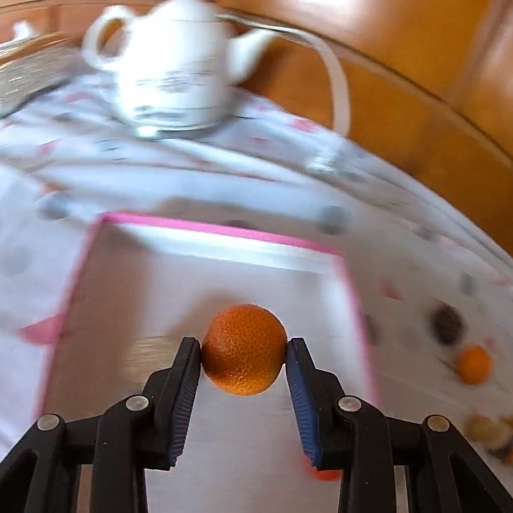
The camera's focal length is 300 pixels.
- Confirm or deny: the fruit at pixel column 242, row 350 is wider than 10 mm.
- yep
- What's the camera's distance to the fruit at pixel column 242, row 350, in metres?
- 0.105 m
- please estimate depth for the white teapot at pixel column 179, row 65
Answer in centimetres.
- 26.0 cm
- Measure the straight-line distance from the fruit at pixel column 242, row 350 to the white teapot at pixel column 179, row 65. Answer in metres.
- 0.294 m
